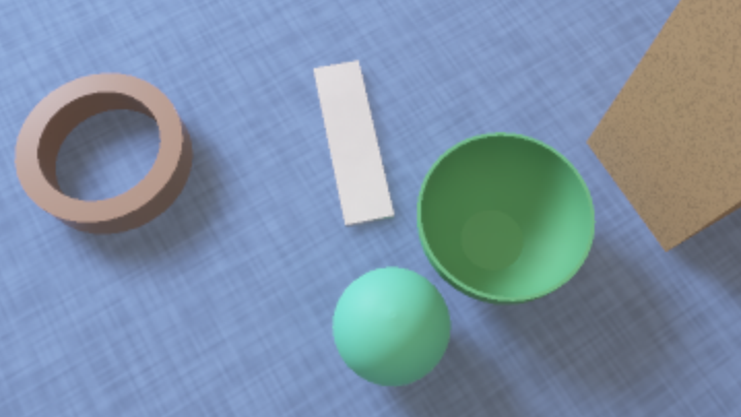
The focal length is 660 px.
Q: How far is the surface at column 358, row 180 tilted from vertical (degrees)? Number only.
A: 90
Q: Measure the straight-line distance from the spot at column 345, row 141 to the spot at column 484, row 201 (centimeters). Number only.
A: 10
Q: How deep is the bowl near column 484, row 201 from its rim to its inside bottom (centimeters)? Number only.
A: 5
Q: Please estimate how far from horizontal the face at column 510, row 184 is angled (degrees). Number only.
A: 47
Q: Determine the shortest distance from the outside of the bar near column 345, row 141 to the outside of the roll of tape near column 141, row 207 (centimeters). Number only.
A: 9
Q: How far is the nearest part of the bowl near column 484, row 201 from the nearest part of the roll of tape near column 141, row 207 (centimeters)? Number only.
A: 15
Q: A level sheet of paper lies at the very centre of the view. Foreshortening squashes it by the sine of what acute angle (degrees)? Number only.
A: 70
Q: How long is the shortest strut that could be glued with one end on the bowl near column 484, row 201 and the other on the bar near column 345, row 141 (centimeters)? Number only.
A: 3
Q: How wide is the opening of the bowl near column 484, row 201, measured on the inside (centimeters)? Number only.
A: 10
